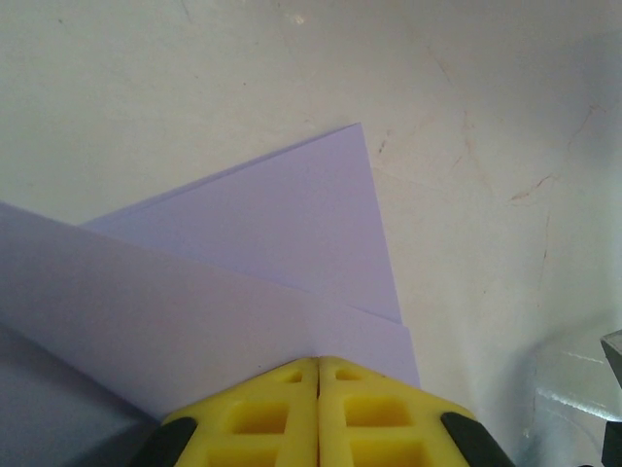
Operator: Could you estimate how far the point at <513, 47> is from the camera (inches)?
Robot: about 5.2 inches
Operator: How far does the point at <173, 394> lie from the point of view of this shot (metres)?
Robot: about 0.074 metres
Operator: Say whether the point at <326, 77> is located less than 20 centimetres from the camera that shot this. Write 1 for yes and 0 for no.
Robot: 1
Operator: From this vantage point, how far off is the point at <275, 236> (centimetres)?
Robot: about 8.4 centimetres
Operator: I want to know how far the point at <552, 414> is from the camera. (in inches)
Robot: about 8.0 inches
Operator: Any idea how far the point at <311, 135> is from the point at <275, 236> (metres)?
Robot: about 0.024 metres
